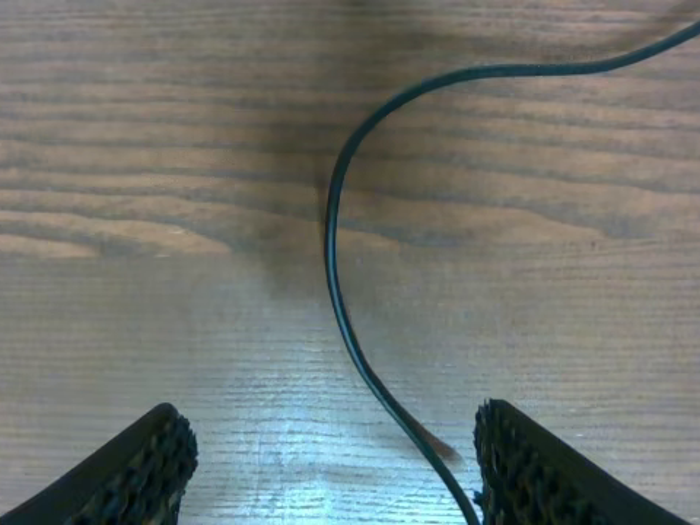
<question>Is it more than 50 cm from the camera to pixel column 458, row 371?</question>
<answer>No.</answer>
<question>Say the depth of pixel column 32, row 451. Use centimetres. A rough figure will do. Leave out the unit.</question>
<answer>20</answer>
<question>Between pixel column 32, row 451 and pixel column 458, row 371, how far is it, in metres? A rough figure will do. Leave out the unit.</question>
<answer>0.19</answer>
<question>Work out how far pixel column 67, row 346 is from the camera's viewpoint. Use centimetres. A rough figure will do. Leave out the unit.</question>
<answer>20</answer>
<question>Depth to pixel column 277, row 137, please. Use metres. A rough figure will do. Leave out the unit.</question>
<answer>0.21</answer>
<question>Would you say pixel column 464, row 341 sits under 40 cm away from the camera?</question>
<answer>Yes.</answer>
